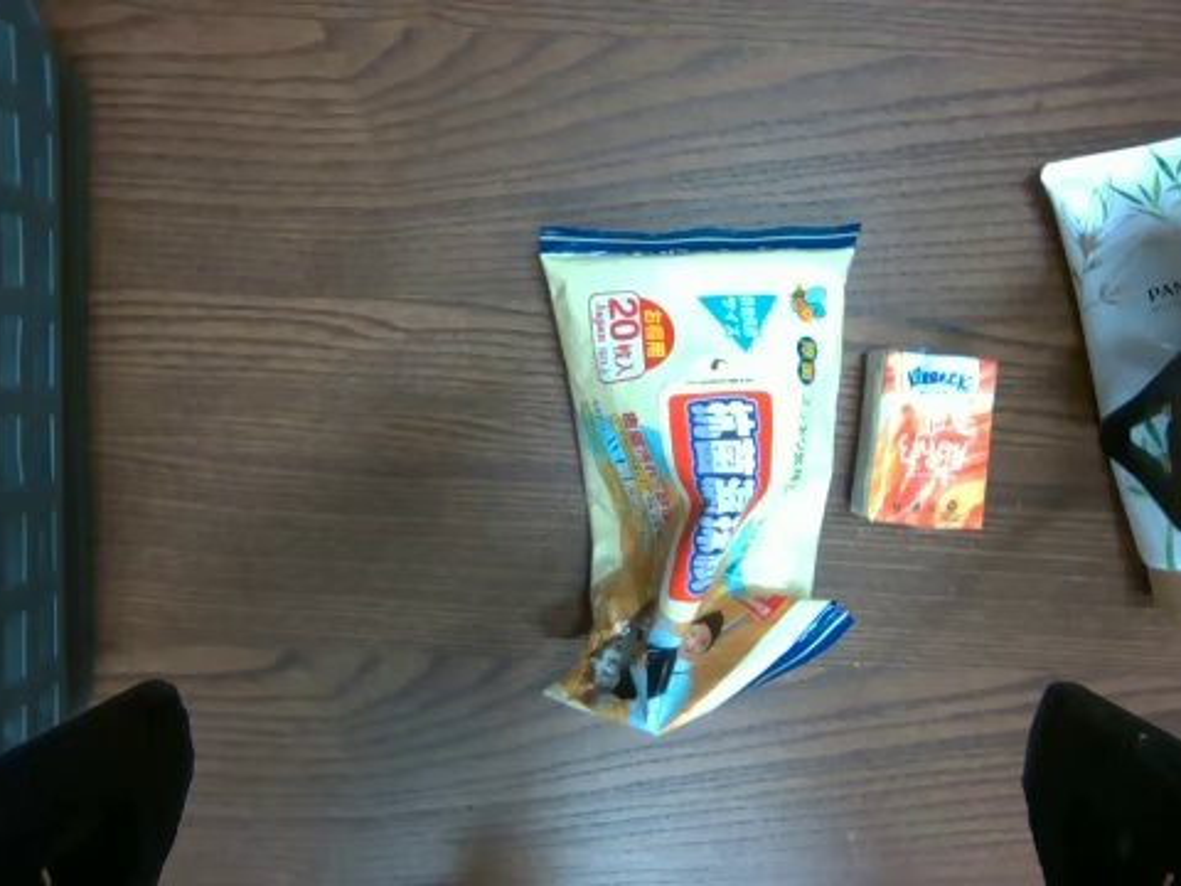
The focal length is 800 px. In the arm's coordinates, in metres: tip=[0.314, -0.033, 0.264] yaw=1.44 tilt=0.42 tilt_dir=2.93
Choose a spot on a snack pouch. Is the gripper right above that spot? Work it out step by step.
Snack pouch: pixel (697, 311)
Spot straight below the gripper: (568, 497)
Offset right in the image ≈ 0.052 m
Offset up in the image ≈ 0.080 m
Image right, in the arm's axes = (cos(yaw), sin(yaw)) = (cos(1.44), sin(1.44)) = (0.130, 0.991)
Image up, in the arm's axes = (-sin(yaw), cos(yaw)) = (-0.991, 0.130)
Move = offset right × image right + offset up × image up = 0.052 × (0.130, 0.991) + 0.080 × (-0.991, 0.130) = (-0.073, 0.062) m
Target = tip + move = (0.314, -0.033) + (-0.073, 0.062) = (0.241, 0.029) m
Length of the move = √((-0.073)² + 0.062²) = 0.096 m
Lined up (within 0.02 m)? 0.096 ≥ 0.02, so no
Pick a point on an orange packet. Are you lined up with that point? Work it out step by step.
Orange packet: pixel (921, 471)
Spot straight below the gripper: (568, 497)
Offset right in the image ≈ 0.149 m
Offset up in the image ≈ 0.015 m
Image right, in the arm's axes = (cos(yaw), sin(yaw)) = (cos(1.44), sin(1.44)) = (0.130, 0.991)
Image up, in the arm's axes = (-sin(yaw), cos(yaw)) = (-0.991, 0.130)
Move = offset right × image right + offset up × image up = 0.149 × (0.130, 0.991) + 0.015 × (-0.991, 0.130) = (0.005, 0.150) m
Target = tip + move = (0.314, -0.033) + (0.005, 0.150) = (0.319, 0.117) m
Length of the move = √(0.005² + 0.150²) = 0.150 m
Lined up (within 0.02 m)? 0.150 ≥ 0.02, so no
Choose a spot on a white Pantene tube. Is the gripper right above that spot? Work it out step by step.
White Pantene tube: pixel (1135, 195)
Spot straight below the gripper: (568, 497)
Offset right in the image ≈ 0.243 m
Offset up in the image ≈ 0.134 m
Image right, in the arm's axes = (cos(yaw), sin(yaw)) = (cos(1.44), sin(1.44)) = (0.130, 0.991)
Image up, in the arm's axes = (-sin(yaw), cos(yaw)) = (-0.991, 0.130)
Move = offset right × image right + offset up × image up = 0.243 × (0.130, 0.991) + 0.134 × (-0.991, 0.130) = (-0.101, 0.258) m
Target = tip + move = (0.314, -0.033) + (-0.101, 0.258) = (0.213, 0.225) m
Length of the move = √((-0.101)² + 0.258²) = 0.277 m
Lined up (within 0.02 m)? 0.277 ≥ 0.02, so no
